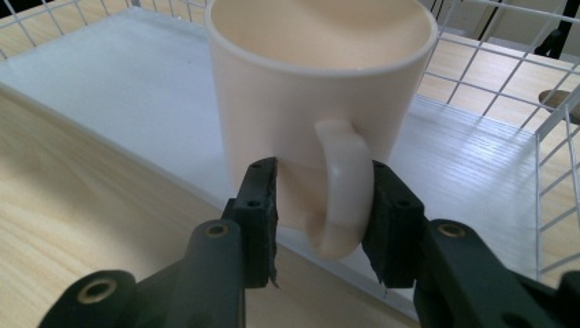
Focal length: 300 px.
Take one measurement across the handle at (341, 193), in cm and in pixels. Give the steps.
Actual size ≈ 4.6 cm
Opposite edges: (336, 257), (347, 121)
Size in pixels = √((347 − 336)² + (257 − 121)²) = 136 px
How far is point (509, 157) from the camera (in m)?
0.191
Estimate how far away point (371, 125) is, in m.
0.111
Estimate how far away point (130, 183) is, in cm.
18.6
